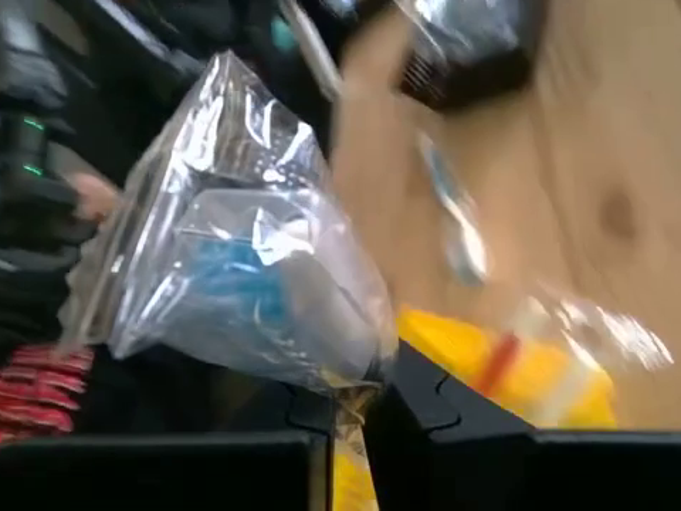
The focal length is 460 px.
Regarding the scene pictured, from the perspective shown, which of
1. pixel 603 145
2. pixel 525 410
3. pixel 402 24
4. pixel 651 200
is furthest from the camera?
pixel 402 24

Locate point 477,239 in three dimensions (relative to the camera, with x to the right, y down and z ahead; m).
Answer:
(0.093, -0.011, 0.323)

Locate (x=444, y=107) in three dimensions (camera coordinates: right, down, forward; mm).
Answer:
(89, -128, 402)

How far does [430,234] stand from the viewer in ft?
1.175

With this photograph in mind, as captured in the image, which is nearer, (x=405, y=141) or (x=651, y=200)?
(x=651, y=200)

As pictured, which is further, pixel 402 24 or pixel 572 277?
pixel 402 24

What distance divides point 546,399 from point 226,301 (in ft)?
0.504

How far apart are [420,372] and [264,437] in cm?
4.6

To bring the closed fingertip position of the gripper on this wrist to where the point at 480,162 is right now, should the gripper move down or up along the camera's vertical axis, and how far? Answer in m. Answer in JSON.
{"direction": "up", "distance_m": 0.089}

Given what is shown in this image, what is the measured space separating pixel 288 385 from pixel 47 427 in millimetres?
668

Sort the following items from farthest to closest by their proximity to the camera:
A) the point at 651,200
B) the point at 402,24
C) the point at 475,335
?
the point at 402,24, the point at 651,200, the point at 475,335

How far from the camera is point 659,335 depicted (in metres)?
0.221

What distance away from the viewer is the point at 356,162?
0.485 m

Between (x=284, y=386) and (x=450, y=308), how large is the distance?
257 millimetres

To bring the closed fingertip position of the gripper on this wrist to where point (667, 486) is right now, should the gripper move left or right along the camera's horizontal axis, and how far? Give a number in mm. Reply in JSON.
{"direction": "right", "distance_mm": 23}

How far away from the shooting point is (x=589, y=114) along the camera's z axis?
0.307m

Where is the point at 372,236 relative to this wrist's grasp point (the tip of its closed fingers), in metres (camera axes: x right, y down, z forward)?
(0.025, -0.035, 0.300)

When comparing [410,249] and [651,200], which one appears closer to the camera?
[651,200]

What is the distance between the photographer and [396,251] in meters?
0.377

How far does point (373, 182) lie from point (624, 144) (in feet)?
0.702

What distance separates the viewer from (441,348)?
249mm

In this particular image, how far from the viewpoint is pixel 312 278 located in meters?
0.077

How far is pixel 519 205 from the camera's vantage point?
313 millimetres

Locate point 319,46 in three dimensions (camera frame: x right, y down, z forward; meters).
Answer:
(-0.028, -0.276, 0.601)

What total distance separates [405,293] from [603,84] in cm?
19.1

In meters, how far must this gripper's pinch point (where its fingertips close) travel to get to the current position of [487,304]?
0.206

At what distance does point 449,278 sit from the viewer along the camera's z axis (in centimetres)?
32.5
